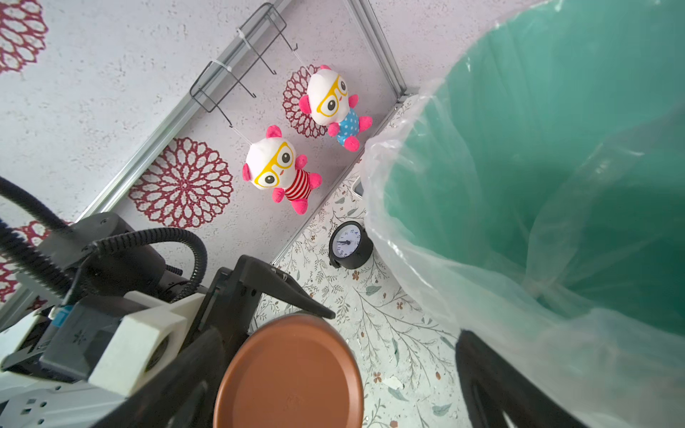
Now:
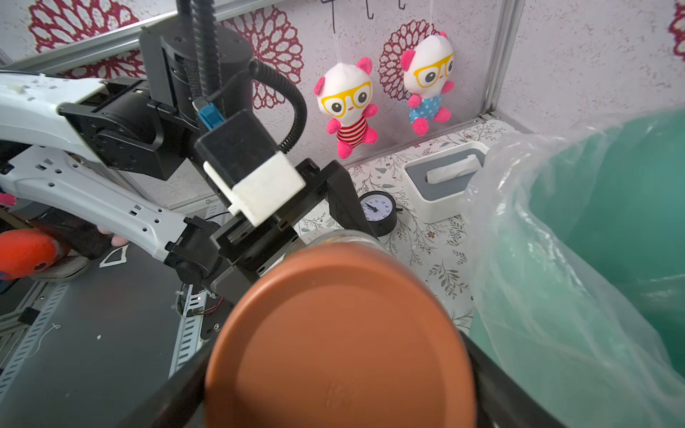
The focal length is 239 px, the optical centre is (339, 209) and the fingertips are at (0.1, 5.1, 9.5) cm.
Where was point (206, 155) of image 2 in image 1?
[53, 366]
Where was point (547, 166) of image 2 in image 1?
[404, 152]
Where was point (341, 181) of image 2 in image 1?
[252, 272]
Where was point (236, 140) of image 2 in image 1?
[77, 335]
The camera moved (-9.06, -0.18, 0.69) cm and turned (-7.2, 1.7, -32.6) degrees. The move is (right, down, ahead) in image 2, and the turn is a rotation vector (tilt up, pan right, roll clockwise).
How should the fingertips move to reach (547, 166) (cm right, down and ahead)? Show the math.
Match in image 1: (404, 152)
Lens distortion: small
With the camera's turn undone = (404, 152) rotated by (7.2, -1.7, 32.6) degrees = (428, 165)
Shift in x = 428 − 547 = -119 px
Pixels from centre = 428 − 339 = 89 px
Depth = (focal length × move right − pixels from centre × move ahead) ÷ shift = (239 × (-9.06) − 89 × 0.69) ÷ (-119) = (-2165.34 − 61.41) ÷ (-119) = -2226.75 ÷ (-119) = 18.7 cm
Right of the camera ≈ 16.2 cm
Down from the camera ≈ -3.1 cm
Offset = (right, down, depth) − fingertips = (16.2, -3.1, 18.7) − (0.1, 5.1, 9.5) = (16.1, -8.2, 9.2) cm
Between the fingers? no
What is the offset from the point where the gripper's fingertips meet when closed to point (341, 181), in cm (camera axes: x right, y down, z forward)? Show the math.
Match in image 1: (252, 272)
Lens distortion: small
With the camera's turn undone = (252, 272) rotated by (7.2, -1.7, 32.6) degrees = (233, 185)
Shift in x = 233 − 341 = -108 px
Pixels from centre = 233 − 339 = -106 px
Depth = (focal length × move right − pixels from centre × move ahead) ÷ shift = (239 × (-9.06) − (-106) × 0.69) ÷ (-108) = (-2165.34 − (-73.14)) ÷ (-108) = -2092.2 ÷ (-108) = 19.4 cm
Right of the camera ≈ 0.1 cm
Down from the camera ≈ -2.1 cm
Offset = (right, down, depth) − fingertips = (0.1, -2.1, 19.4) − (0.1, 5.1, 9.5) = (0.0, -7.2, 9.9) cm
Between the fingers? no
